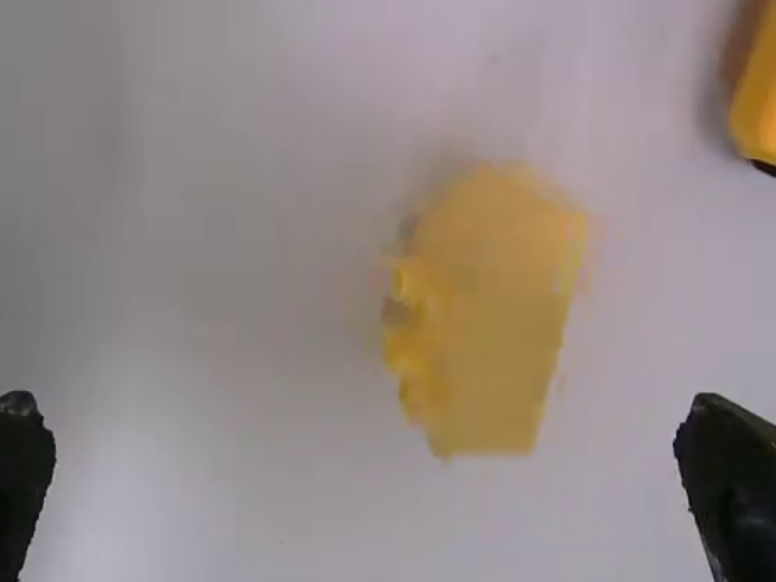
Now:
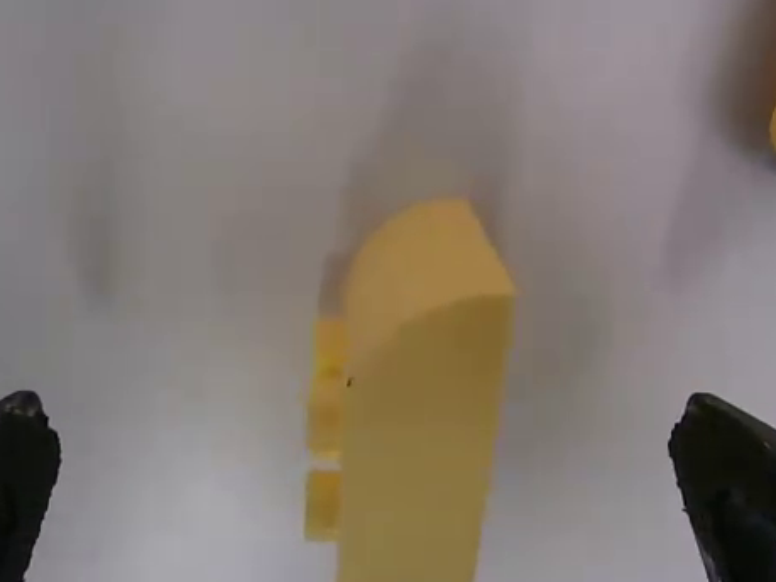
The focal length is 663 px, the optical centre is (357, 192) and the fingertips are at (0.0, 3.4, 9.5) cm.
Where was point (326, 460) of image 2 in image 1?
[412, 370]
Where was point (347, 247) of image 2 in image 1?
[417, 208]
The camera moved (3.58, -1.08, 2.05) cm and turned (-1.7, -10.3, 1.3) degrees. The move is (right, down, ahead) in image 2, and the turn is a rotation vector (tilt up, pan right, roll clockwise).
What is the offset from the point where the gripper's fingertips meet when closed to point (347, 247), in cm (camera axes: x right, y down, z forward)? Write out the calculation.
Same point in image 1: (417, 208)
Lens distortion: small
Corrected for the turn = (417, 208) rotated by (1.7, 10.3, -1.3) degrees = (541, 186)
Disparity in x = 541 - 347 = 194 px
Pixels from centre = 541 - 357 = 184 px
Depth = (focal length · move right - pixels from centre · move ahead) / disparity = (663 · 3.58 - 184 · 2.05) / 194 = (2373.54 - 377.2) / 194 = 1996.34 / 194 = 10.3 cm
Right of the camera = (x - centre x) · depth / focal length = (347 - 357) · 10.3 / 663 = -0.2 cm
Down from the camera = (y - centre y) · depth / focal length = (247 - 192) · 10.3 / 663 = 0.9 cm
Offset = (right, down, depth) - fingertips = (-0.2, 0.9, 10.3) - (0.0, 3.4, 9.5) = (-0.2, -2.5, 0.8) cm
Would the fingertips close on that exact spot? no
